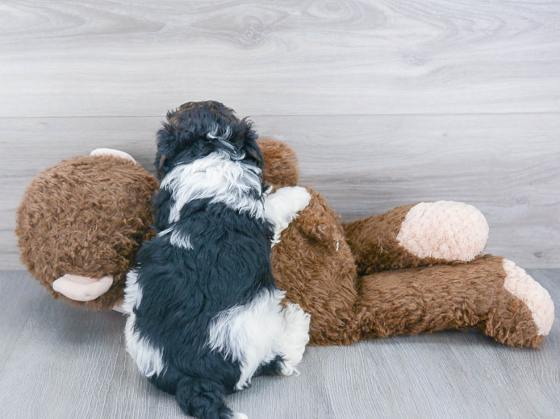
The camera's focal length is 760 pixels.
**Question:** Work out which of pixel (68, 8) and the puppy @ (213, 271) is closer to the camera.
**Answer:** The puppy @ (213, 271).

**Question:** Please tell me the depth of the plush toy @ (307, 256) as seen from the camera. In inches, please.
**Answer:** About 28.0 inches.

**Question:** How much distance separates the camera from pixel (141, 76)? In inches, please.
**Answer:** About 30.5 inches.

**Question:** So how far away from us is pixel (308, 151) in this picture? In inches, please.
**Answer:** About 31.6 inches.

**Question:** quick q: pixel (154, 315) under 50 inches from the cam? (yes/no)
**Answer:** Yes.

**Question:** Measure the straight-line distance from the puppy @ (213, 271) to the plush toy @ (307, 256). In inches, please.
**Answer:** About 4.7 inches.

